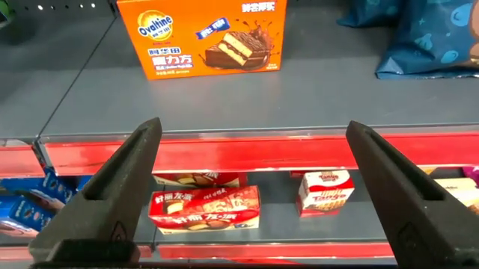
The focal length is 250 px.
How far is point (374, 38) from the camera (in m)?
0.376
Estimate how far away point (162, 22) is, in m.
0.265
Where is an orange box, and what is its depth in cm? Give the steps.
Position in the image: (203, 37)
Edges: (131, 39), (282, 39)
Apparent size = 282 − 131 = 151 px
True size ≈ 17.5 cm
Depth = focal length × true size ÷ apparent size = 250 × 17.5 ÷ 151 = 29.0 cm
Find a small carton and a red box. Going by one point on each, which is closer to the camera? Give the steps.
Small carton: pixel (210, 179), depth ≈ 62.5 cm
Red box: pixel (221, 208), depth ≈ 52.6 cm
Depths: 52.6 < 62.5
Closer: red box
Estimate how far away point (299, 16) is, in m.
0.432
